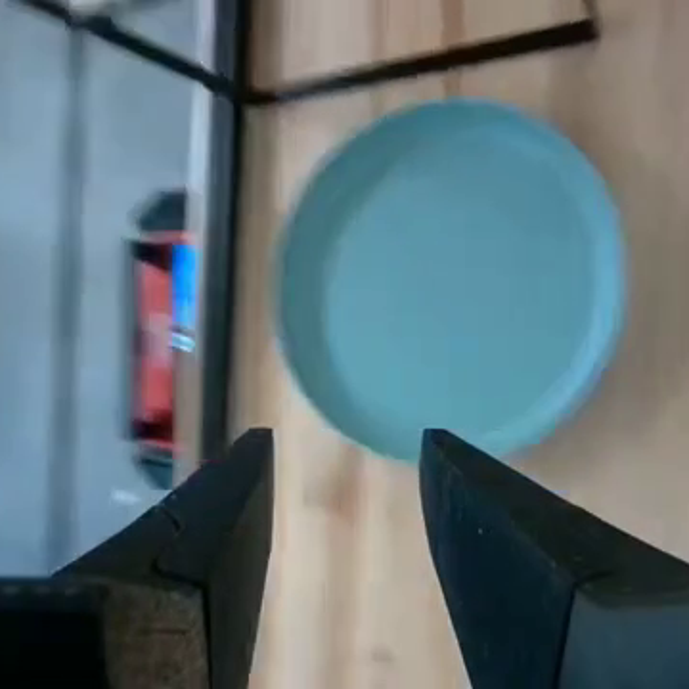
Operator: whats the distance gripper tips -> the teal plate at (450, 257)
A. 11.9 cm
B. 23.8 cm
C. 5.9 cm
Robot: B
